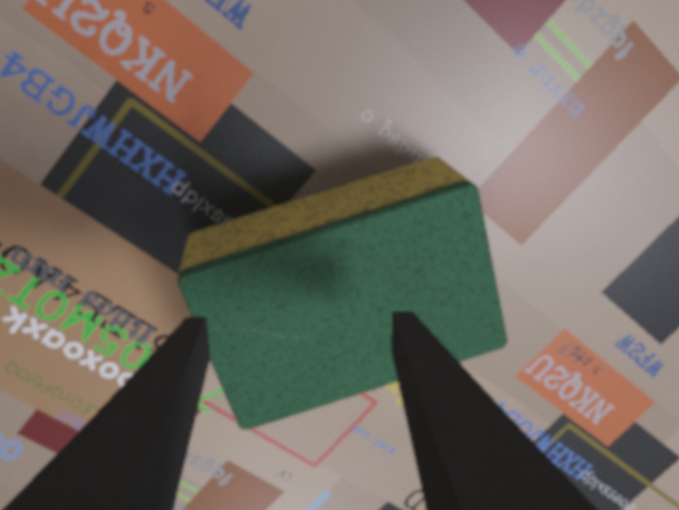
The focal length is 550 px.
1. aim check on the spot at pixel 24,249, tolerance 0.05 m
No
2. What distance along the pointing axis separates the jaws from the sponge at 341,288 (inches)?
1.0 in
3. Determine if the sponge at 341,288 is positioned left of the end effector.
No
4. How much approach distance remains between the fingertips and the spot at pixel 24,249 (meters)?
0.054 m
